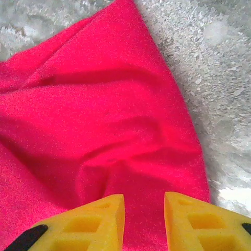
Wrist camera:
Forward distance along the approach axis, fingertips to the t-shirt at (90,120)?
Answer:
2.2 in
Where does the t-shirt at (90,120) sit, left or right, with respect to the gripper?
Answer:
Left
